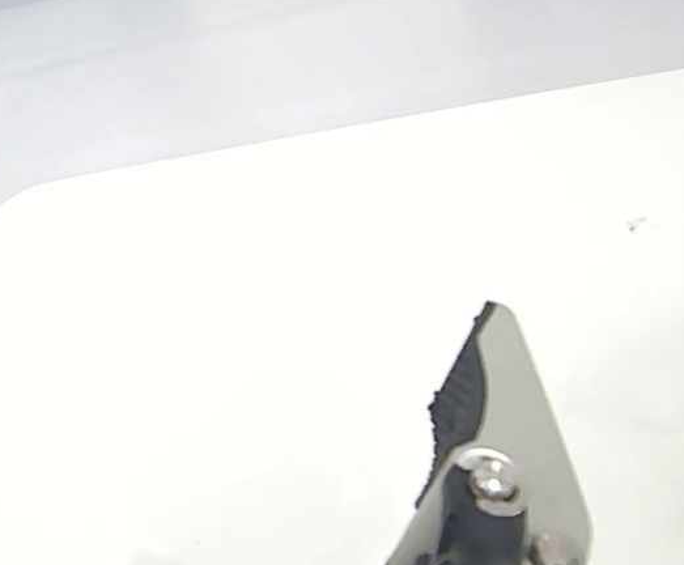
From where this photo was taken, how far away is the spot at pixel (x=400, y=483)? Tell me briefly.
The depth is 1.0 ft.
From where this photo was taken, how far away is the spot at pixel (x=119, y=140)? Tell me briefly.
The depth is 5.4 ft.
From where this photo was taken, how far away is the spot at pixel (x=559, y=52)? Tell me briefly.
The depth is 6.2 ft.
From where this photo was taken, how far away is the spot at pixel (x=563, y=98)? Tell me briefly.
The depth is 1.6 ft.
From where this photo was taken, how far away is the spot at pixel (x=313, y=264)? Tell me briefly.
The depth is 1.2 ft.
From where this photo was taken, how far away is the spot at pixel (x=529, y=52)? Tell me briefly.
The depth is 6.2 ft.
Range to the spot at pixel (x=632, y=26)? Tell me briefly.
Somewhere near 6.5 ft.
